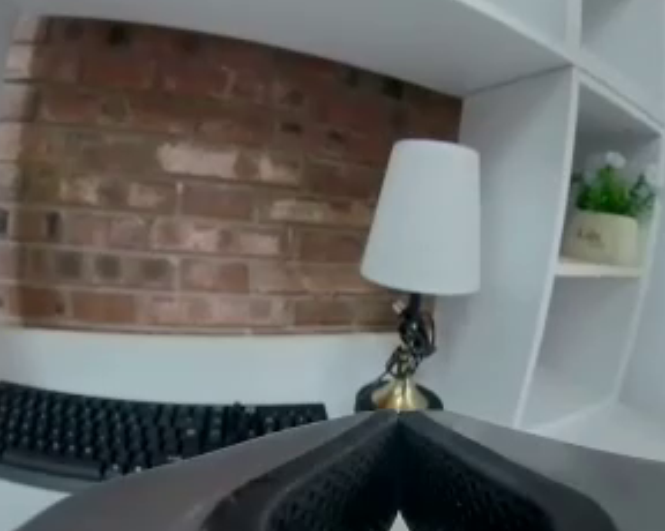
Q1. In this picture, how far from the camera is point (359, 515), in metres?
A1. Around 0.088 metres.

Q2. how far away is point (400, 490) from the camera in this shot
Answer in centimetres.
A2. Around 10.3 centimetres.

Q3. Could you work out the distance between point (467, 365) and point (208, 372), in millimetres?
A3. Around 389 millimetres.

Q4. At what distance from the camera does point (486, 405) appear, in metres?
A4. Around 0.460 metres.

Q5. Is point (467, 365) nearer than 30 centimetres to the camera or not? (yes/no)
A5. No.

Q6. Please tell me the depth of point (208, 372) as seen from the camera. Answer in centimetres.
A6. Around 51.2 centimetres.

